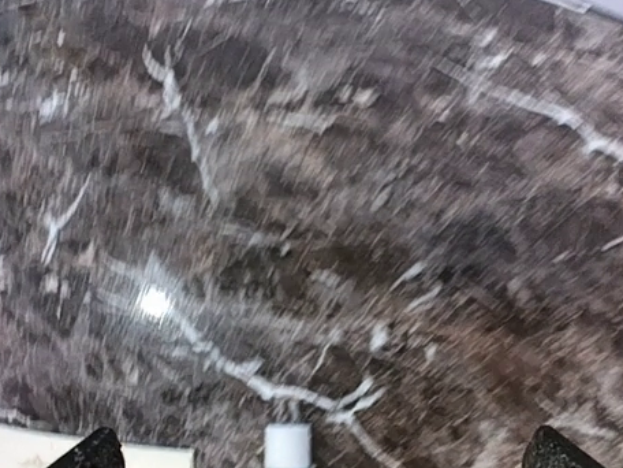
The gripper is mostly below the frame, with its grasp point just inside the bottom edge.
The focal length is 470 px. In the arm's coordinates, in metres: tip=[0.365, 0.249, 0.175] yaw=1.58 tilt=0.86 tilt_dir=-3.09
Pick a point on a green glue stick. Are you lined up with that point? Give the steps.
Green glue stick: at (287, 441)
Spot straight below the gripper: (339, 434)
Error right in the picture: about -0.026 m
Error up in the picture: about -0.003 m
Picture right, in the arm's axes = (cos(yaw), sin(yaw)) = (cos(1.58), sin(1.58)) = (-0.009, 1.000)
Picture up, in the arm's axes = (-sin(yaw), cos(yaw)) = (-1.000, -0.009)
Move = error right * picture right + error up * picture up = -0.026 * (-0.009, 1.000) + (-0.003) * (-1.000, -0.009) = (0.003, -0.026) m
New position = tip + move = (0.365, 0.249) + (0.003, -0.026) = (0.368, 0.223) m
Distance to move = sqrt(0.003^2 + (-0.026)^2) = 0.026 m
Lined up (within 0.02 m)? 0.026 >= 0.02, so no
